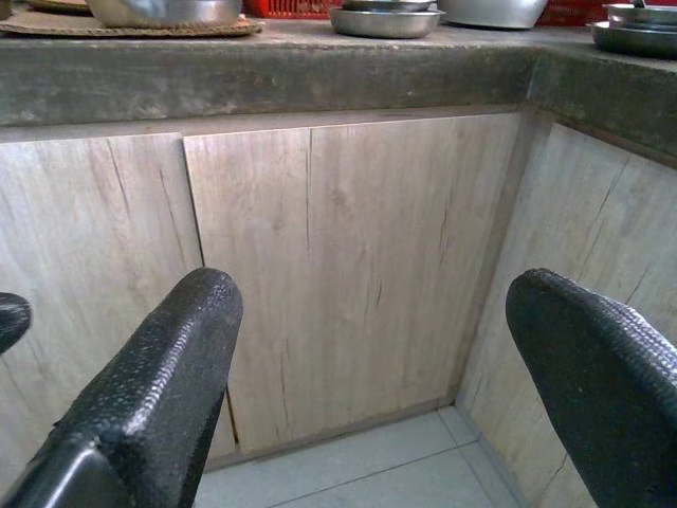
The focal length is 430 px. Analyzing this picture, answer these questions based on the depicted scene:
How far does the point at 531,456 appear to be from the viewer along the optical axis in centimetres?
84.2

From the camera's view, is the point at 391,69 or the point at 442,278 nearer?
the point at 391,69

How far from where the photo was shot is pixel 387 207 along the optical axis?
0.636 metres

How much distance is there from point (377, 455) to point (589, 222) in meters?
0.621

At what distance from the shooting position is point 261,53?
1.549 ft

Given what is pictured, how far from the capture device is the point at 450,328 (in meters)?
0.841

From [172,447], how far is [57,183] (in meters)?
0.517

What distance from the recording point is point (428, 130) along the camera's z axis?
590 mm

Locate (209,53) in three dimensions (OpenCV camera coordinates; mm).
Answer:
(-138, -208, 456)

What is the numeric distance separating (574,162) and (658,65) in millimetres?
152

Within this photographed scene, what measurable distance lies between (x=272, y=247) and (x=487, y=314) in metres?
0.477

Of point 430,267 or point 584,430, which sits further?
point 430,267

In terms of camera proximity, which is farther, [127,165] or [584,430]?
[127,165]

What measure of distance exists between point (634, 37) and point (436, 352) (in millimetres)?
604

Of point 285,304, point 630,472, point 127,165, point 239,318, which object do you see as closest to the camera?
point 630,472

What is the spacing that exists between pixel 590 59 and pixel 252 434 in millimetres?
822

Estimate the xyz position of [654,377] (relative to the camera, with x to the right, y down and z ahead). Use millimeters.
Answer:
(45, 18, 62)

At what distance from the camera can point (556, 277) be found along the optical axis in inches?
3.52

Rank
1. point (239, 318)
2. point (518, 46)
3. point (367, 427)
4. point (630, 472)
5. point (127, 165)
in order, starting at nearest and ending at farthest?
point (630, 472) → point (239, 318) → point (127, 165) → point (518, 46) → point (367, 427)

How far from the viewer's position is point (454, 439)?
933 millimetres

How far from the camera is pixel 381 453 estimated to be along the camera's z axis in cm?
90.7

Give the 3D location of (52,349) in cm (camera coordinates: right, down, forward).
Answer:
(-39.6, 13.8, 59.2)

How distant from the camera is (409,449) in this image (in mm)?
916
